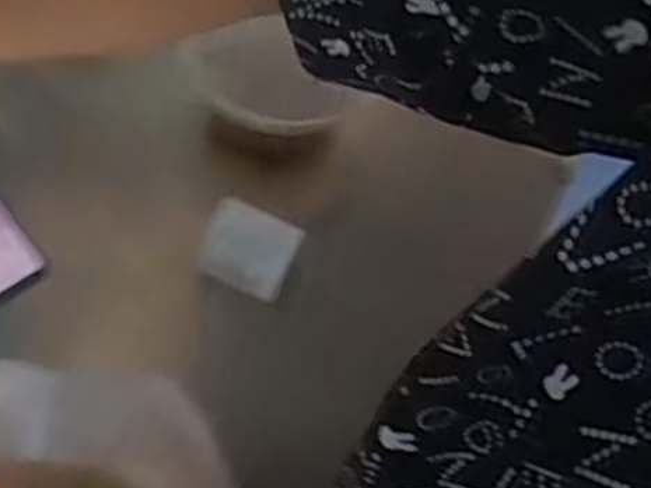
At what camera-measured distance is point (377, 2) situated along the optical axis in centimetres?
27.7

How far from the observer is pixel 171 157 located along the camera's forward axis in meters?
0.683

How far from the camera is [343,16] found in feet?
0.962

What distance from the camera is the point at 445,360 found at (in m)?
0.279

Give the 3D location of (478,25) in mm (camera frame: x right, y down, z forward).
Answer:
(42, -62, 265)

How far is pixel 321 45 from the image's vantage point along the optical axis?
31.3 cm

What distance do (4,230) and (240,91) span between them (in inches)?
7.25

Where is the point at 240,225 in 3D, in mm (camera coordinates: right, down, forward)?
(-56, -12, 581)

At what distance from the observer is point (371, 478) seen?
12.73 inches

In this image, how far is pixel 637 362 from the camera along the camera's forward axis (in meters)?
0.257

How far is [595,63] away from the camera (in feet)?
0.824

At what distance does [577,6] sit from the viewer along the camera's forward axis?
0.242 meters

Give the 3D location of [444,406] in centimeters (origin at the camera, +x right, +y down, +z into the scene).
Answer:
(3.5, 5.0, 29.3)

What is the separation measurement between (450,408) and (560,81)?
0.104 metres
